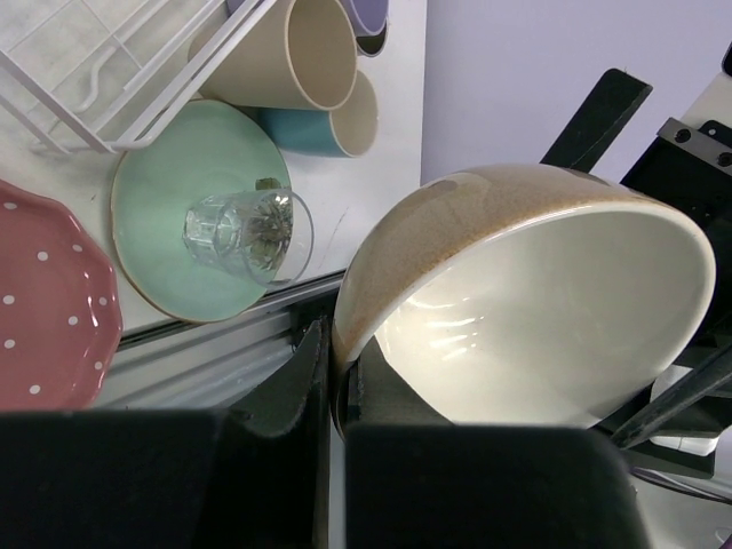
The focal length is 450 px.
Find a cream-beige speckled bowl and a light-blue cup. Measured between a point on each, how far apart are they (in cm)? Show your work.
Cream-beige speckled bowl: pixel (527, 294), depth ≈ 17.4 cm
Light-blue cup: pixel (328, 130), depth ≈ 40.2 cm
Gap across the image ≈ 16.8 cm
Depth gap = 40.2 − 17.4 = 22.8 cm
Distance = √(gap across the image² + depth gap²) = √(16.8² + 22.8²) = 28.3 cm
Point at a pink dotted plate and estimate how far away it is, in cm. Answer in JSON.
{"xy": [60, 308], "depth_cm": 31.7}
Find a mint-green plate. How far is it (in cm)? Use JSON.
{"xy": [212, 151], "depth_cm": 40.5}
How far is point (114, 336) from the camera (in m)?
0.338
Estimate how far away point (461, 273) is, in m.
0.170
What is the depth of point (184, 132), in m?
0.375
